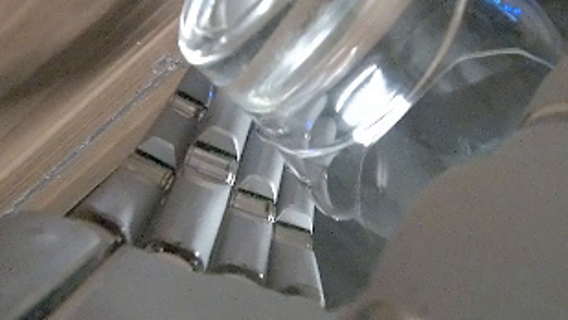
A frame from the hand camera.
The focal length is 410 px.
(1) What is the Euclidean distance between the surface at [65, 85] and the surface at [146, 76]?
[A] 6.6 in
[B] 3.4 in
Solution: [B]
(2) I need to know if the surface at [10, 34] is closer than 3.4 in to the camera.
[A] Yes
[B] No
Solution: [B]
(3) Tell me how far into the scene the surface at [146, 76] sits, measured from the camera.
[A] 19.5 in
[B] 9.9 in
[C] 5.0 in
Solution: [B]
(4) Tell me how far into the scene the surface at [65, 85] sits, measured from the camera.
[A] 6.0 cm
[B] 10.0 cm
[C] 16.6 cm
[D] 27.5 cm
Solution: [C]
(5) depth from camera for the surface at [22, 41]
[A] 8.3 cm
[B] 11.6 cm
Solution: [B]
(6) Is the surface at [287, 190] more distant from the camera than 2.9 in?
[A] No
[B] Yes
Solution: [B]
